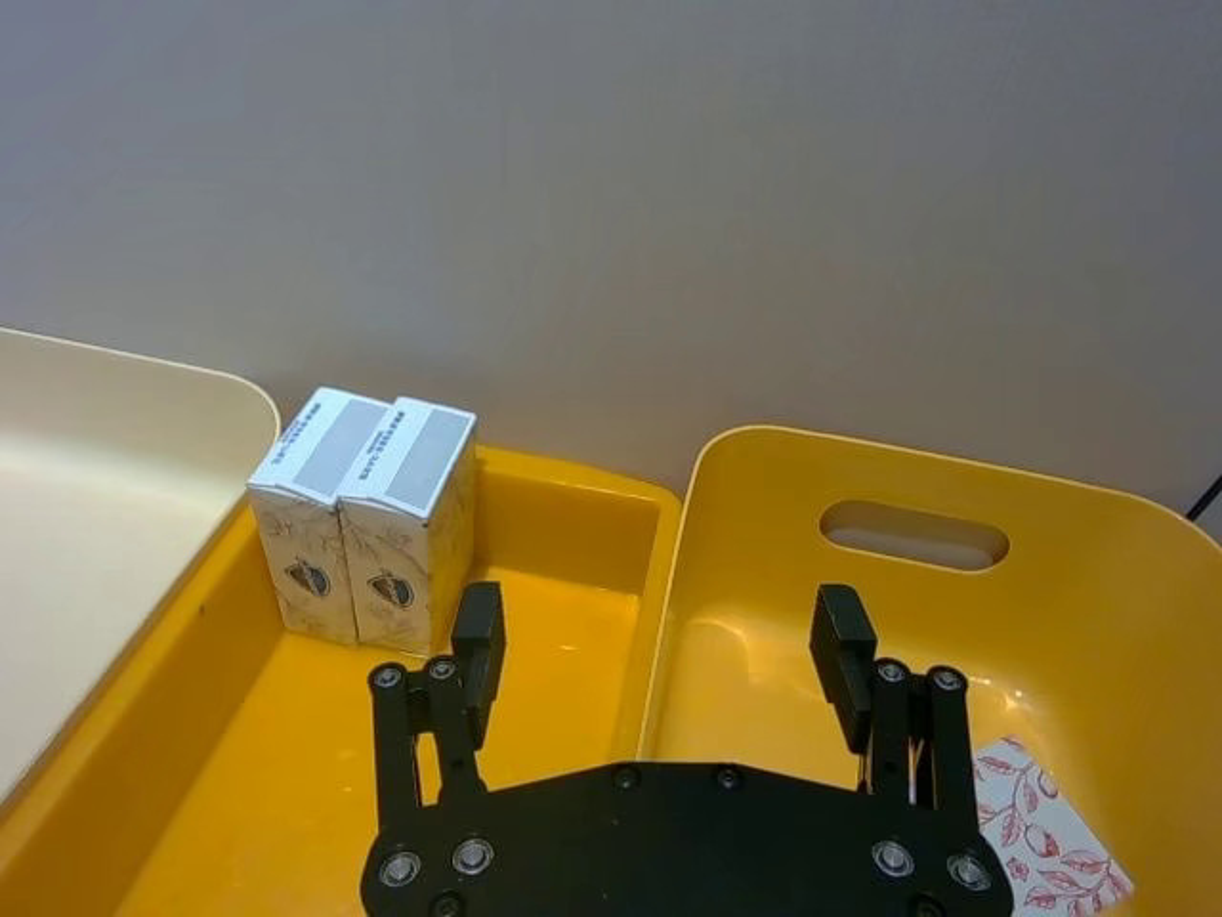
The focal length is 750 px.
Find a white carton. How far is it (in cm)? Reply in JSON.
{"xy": [294, 486], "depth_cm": 27.6}
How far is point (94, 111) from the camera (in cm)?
28.1
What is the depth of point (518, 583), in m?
0.376
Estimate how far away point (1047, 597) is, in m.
0.330
